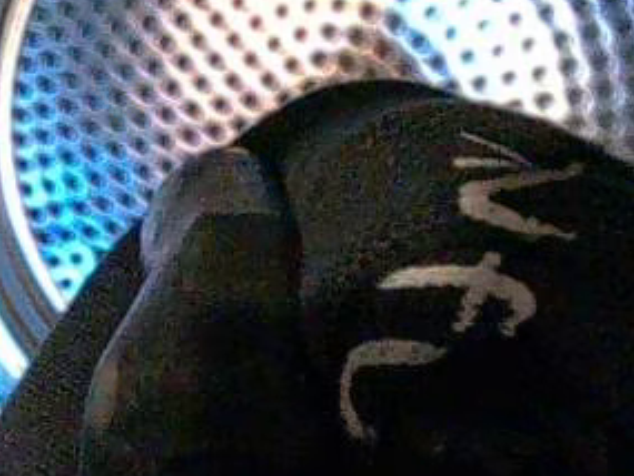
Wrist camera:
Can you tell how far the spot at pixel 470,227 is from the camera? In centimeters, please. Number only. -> 7
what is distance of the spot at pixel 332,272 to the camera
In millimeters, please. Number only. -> 71
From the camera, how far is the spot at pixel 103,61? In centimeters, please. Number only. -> 43
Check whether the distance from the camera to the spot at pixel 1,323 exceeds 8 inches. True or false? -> True.
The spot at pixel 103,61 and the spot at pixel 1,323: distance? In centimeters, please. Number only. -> 14
